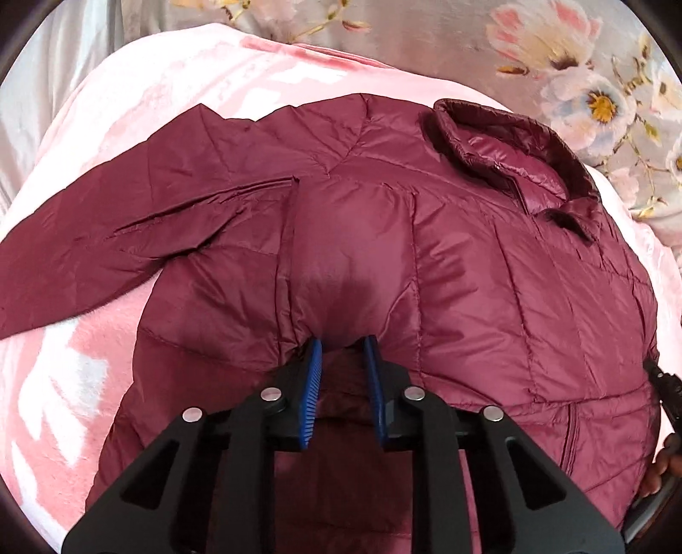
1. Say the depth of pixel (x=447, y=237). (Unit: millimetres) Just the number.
130
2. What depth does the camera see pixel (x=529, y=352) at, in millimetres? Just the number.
105
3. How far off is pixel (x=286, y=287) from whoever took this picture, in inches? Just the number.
4.5
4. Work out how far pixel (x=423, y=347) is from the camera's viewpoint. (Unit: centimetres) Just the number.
10.6
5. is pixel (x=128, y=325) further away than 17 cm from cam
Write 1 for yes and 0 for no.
0
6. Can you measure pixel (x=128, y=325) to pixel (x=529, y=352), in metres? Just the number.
0.210
